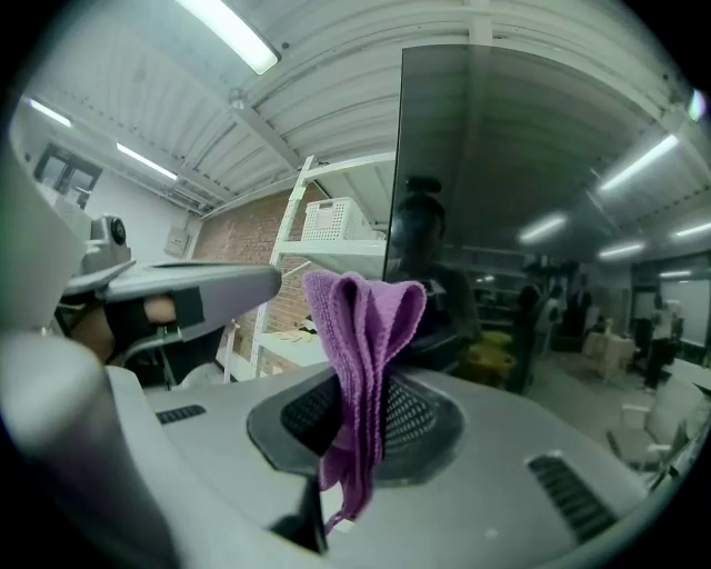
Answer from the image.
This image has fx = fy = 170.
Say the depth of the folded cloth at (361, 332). 7.9 centimetres
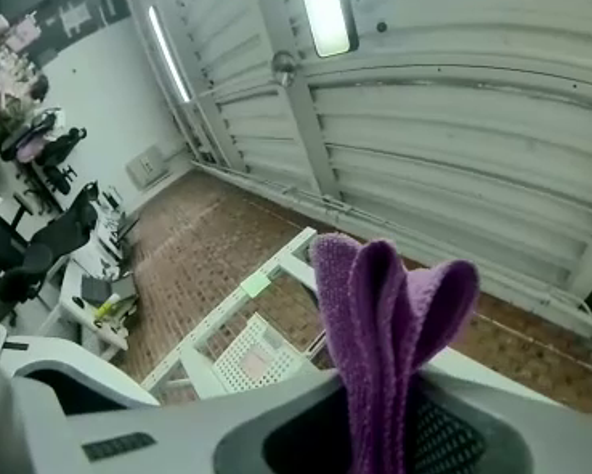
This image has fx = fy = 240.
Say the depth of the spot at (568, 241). 72.6 centimetres
